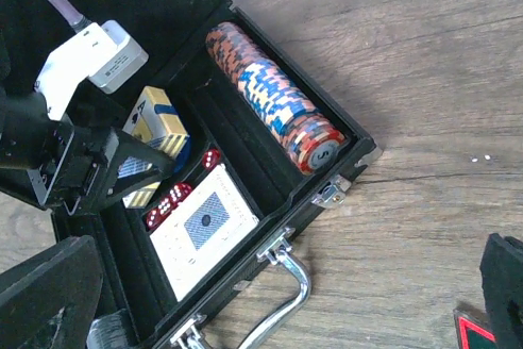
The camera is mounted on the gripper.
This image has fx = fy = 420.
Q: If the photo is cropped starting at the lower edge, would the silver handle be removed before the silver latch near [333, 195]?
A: yes
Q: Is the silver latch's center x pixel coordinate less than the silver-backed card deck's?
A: no
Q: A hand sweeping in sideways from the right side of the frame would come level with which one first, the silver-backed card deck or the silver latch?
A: the silver latch
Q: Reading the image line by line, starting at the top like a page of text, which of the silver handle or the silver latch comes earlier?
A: the silver latch
